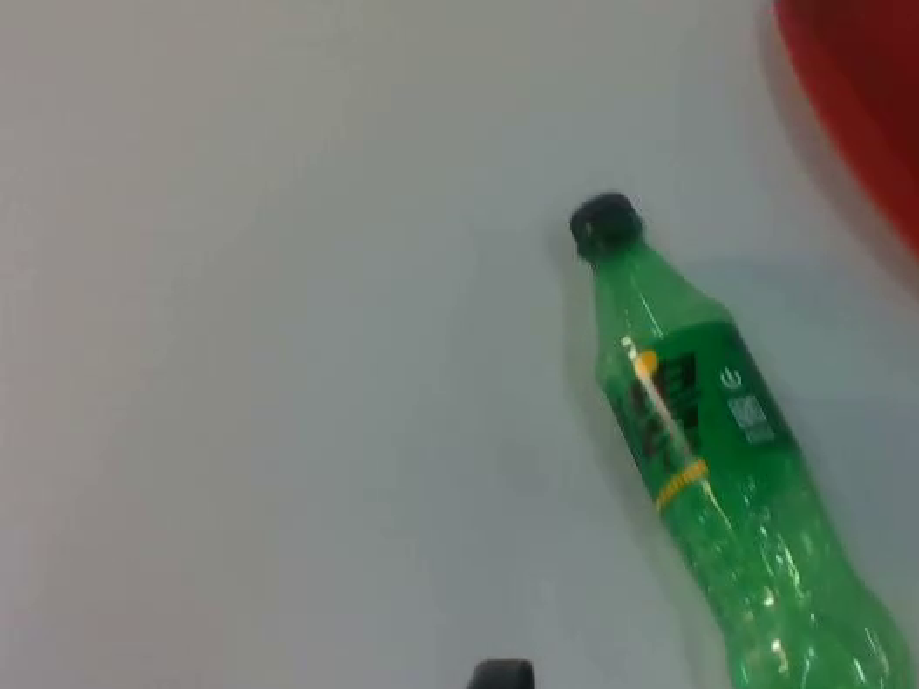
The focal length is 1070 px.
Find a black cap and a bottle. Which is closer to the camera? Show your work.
Black cap: at (605, 225), depth: about 45.7 cm
Bottle: at (820, 661), depth: about 37.3 cm
Comparison: 37.3 < 45.7
Closer to the camera: bottle
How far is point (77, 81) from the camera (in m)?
0.520
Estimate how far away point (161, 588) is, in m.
0.413
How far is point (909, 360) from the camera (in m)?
0.480
